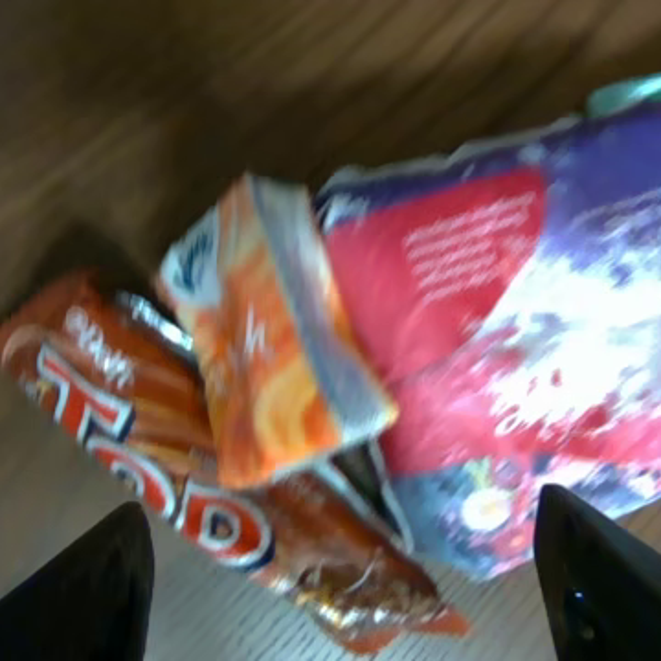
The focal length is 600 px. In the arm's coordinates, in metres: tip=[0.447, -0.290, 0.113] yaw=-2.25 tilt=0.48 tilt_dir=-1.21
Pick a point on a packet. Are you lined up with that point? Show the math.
Packet: at (300, 403)
Where the gripper would land: (268, 460)
Gap right in the picture ≈ 0.007 m
Gap up in the picture ≈ 0.016 m
Picture right, in the arm's axes = (cos(yaw), sin(yaw)) = (cos(-2.25), sin(-2.25)) = (-0.628, -0.778)
Picture up, in the arm's axes = (-sin(yaw), cos(yaw)) = (0.778, -0.628)
Move = gap right × picture right + gap up × picture up = 0.007 × (-0.628, -0.778) + 0.016 × (0.778, -0.628) = (0.008, -0.015) m
Target = tip + move = (0.447, -0.290) + (0.008, -0.015) = (0.455, -0.305) m
Distance to move = √(0.008² + (-0.015)²) = 0.017 m
Lined up (within 0.02 m)? 0.017 < 0.02, so yes
